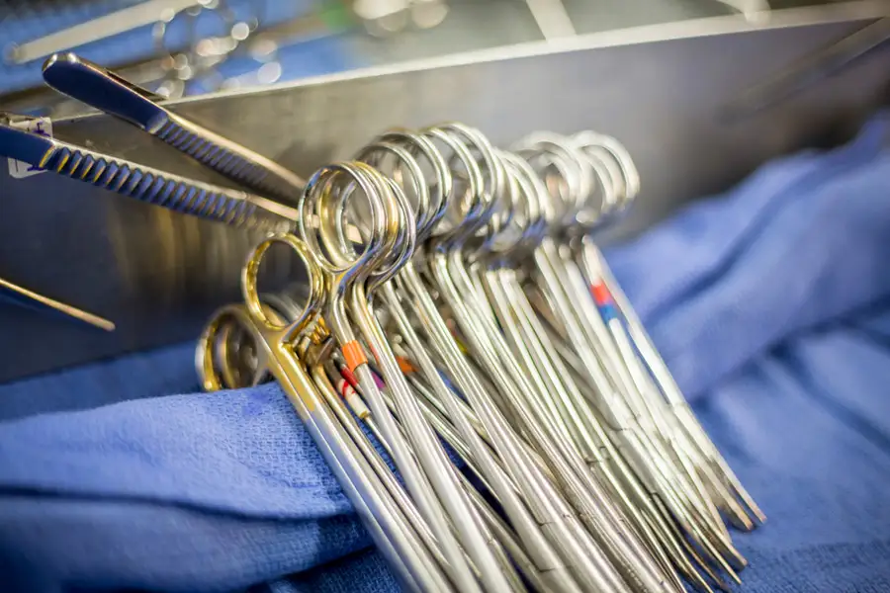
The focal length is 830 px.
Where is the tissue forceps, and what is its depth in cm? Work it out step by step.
Location: (168, 126)
Endpoints: (47, 60), (299, 195)
Size in the image = √((299 − 47)² + (195 − 60)²) = 286 px
Physical size ≈ 8.5 cm
Depth = focal length × physical size / size in the image = 830 × 8.5 / 286 = 24.7 cm
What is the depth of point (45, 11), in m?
0.304
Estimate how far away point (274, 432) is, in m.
0.226
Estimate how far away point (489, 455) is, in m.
0.216
